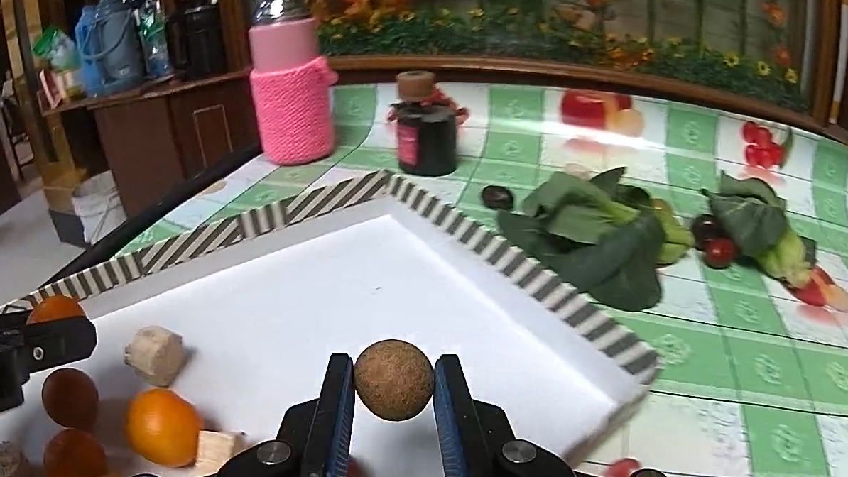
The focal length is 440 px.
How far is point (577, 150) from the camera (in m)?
0.408
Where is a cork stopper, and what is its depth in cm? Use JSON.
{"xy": [415, 85], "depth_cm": 36.1}
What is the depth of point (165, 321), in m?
0.240
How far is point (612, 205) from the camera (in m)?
0.262
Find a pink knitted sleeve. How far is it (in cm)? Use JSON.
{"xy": [293, 101], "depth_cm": 39.8}
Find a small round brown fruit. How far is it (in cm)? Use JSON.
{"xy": [391, 370], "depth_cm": 11.3}
